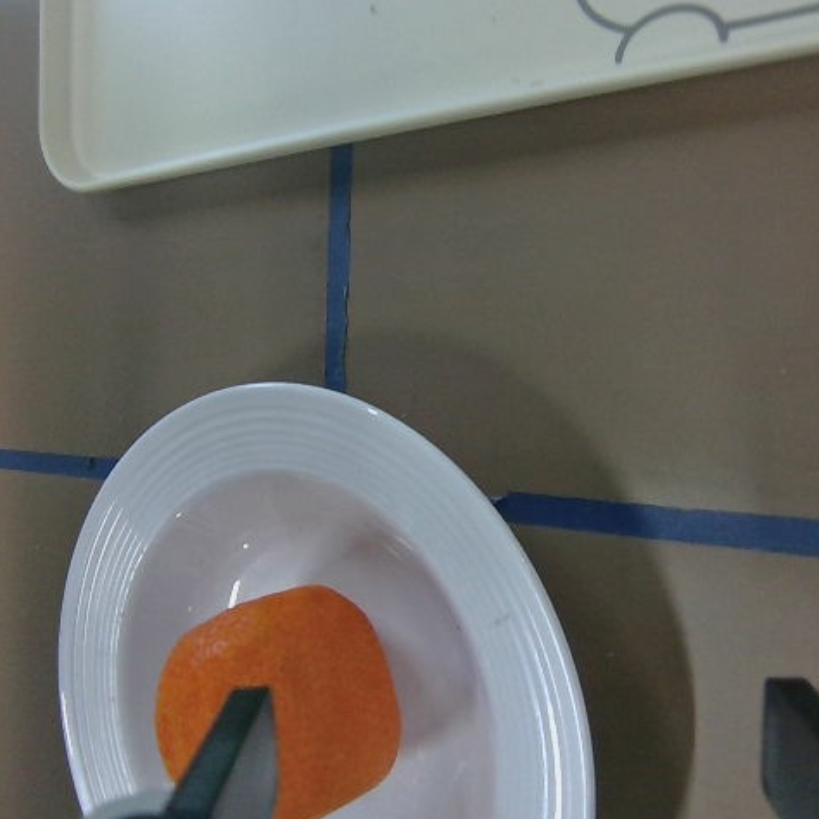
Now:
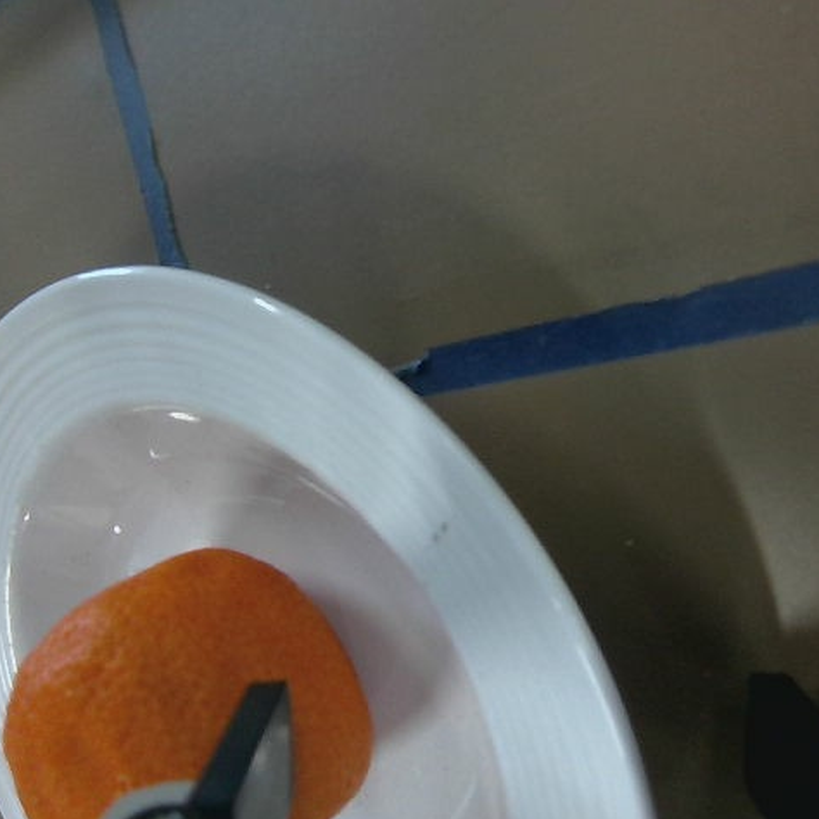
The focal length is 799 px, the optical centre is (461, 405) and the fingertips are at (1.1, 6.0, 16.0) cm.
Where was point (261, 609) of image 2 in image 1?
[356, 637]
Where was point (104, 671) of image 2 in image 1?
[259, 654]
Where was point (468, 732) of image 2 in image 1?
[468, 757]
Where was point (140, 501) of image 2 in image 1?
[260, 534]
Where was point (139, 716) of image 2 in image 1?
[278, 690]
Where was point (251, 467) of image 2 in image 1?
[358, 535]
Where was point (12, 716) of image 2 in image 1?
[178, 668]
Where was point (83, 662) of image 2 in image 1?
[245, 645]
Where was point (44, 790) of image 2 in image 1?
[198, 724]
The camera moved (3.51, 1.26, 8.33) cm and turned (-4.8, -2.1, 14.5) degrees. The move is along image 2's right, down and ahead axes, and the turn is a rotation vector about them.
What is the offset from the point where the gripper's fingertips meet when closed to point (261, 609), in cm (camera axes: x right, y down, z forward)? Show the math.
In image 1: (356, 637)
Lens distortion: small
Corrected for the turn = (356, 637) rotated by (4.8, 2.1, -14.5) degrees = (439, 581)
Shift in x = 439 − 261 = 178 px
Pixels from centre = 439 − 461 = -22 px
Depth = (focal length × move right − pixels from centre × move ahead) / shift = (799 × 3.51 − (-22) × 8.33) / 178 = (2804.49 − (-183.26)) / 178 = 2987.75 / 178 = 16.8 cm
Right of the camera = (x − centre x) × depth / focal length = (261 − 461) × 16.8 / 799 = -4.2 cm
Down from the camera = (y − centre y) × depth / focal length = (609 − 405) × 16.8 / 799 = 4.3 cm
From the fingertips = (right, down, depth) − fingertips = (-4.2, 4.3, 16.8) − (1.1, 6.0, 16.0) = (-5.3, -1.7, 0.8) cm
Between the fingers? no
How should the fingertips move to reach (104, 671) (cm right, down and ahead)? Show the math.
In image 1: (259, 654)
Lens distortion: small
Corrected for the turn = (259, 654) rotated by (4.8, 2.1, -14.5) degrees = (352, 619)
Shift in x = 352 − 104 = 248 px
Pixels from centre = 352 − 461 = -109 px
Depth = (focal length × move right − pixels from centre × move ahead) / shift = (799 × 3.51 − (-109) × 8.33) / 248 = (2804.49 − (-907.97)) / 248 = 3712.46 / 248 = 15.0 cm
Right of the camera = (x − centre x) × depth / focal length = (104 − 461) × 15.0 / 799 = -6.7 cm
Down from the camera = (y − centre y) × depth / focal length = (671 − 405) × 15.0 / 799 = 5.0 cm
From the fingertips = (right, down, depth) − fingertips = (-6.7, 5.0, 15.0) − (1.1, 6.0, 16.0) = (-7.8, -1.0, -1.0) cm
Between the fingers? no
